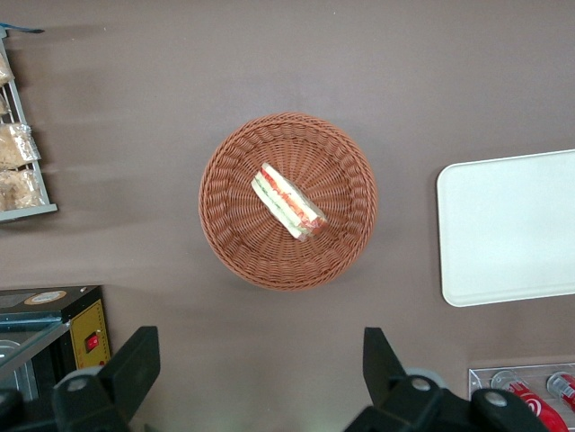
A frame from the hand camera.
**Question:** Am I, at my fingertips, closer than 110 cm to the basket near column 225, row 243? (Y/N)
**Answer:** Y

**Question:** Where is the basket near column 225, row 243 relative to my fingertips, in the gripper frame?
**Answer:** 9.7 cm left, 5.9 cm down, 43.5 cm forward

